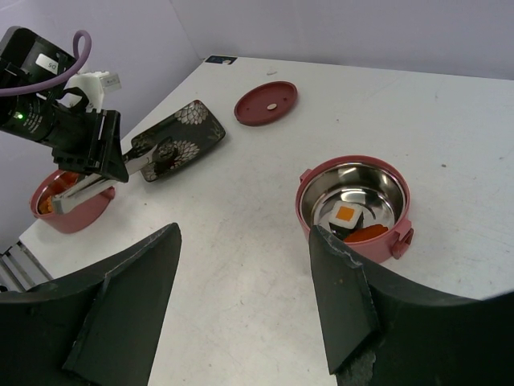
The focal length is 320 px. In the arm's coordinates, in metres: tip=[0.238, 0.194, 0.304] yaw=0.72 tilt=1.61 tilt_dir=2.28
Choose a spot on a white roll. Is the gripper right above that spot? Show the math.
White roll: pixel (347, 214)
Where the gripper would land: (331, 373)
Offset right in the picture ≈ 0.054 m
Offset up in the picture ≈ 0.188 m
Picture right, in the arm's axes = (cos(yaw), sin(yaw)) = (cos(0.72), sin(0.72)) = (0.752, 0.659)
Picture up, in the arm's axes = (-sin(yaw), cos(yaw)) = (-0.659, 0.752)
Move = offset right × picture right + offset up × picture up = 0.054 × (0.752, 0.659) + 0.188 × (-0.659, 0.752) = (-0.083, 0.177) m
Target = tip + move = (0.238, 0.194) + (-0.083, 0.177) = (0.155, 0.371) m
Length of the move = √((-0.083)² + 0.177²) = 0.195 m
Lined up (within 0.02 m)? 0.195 ≥ 0.02, so no
